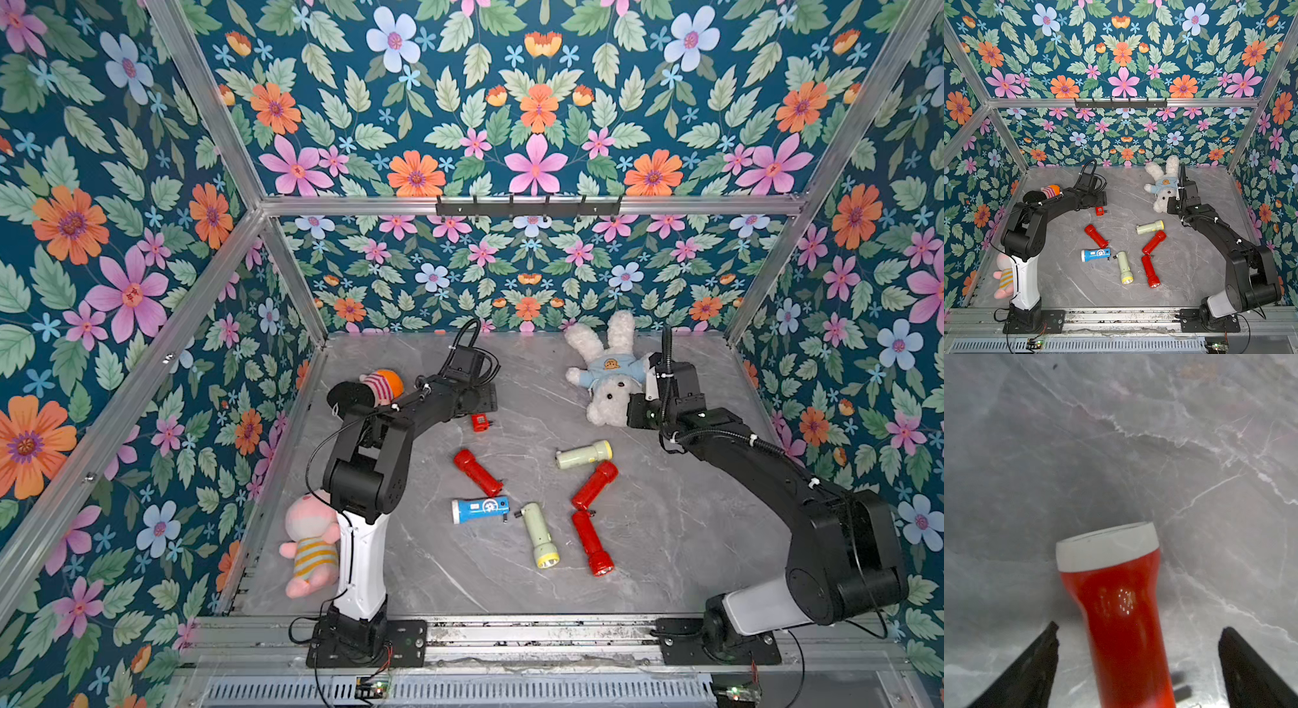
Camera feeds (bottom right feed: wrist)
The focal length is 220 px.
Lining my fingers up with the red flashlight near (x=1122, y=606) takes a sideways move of 0.4 inches left.
